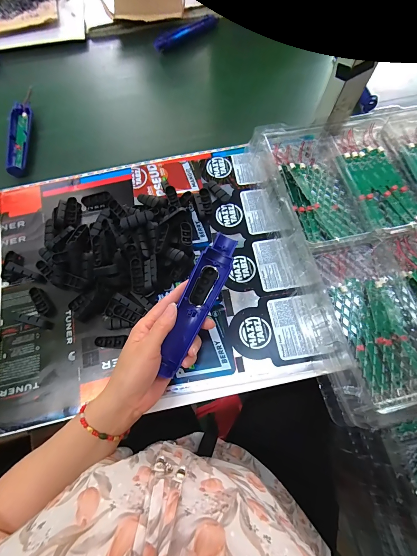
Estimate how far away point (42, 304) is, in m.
0.38
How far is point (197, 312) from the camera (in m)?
0.30
